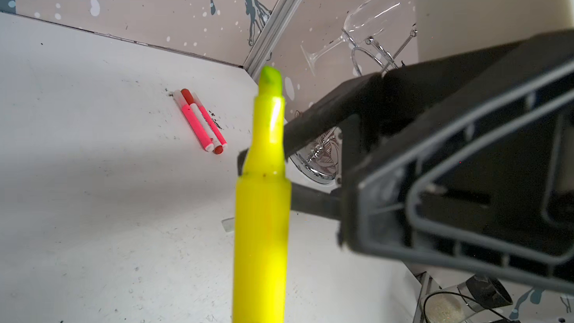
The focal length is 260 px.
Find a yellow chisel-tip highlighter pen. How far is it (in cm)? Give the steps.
Pixel: (261, 268)
Opposite edges: (234, 249), (287, 251)
Span in the image = √((287 - 234)² + (251 - 249)²) = 53 px
Real span ≈ 1.4 cm
Distance = focal length · real span / span in the image = 260 · 1.4 / 53 = 6.9 cm
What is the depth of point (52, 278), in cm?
22.3
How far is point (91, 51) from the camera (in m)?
0.434
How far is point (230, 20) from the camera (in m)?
0.680
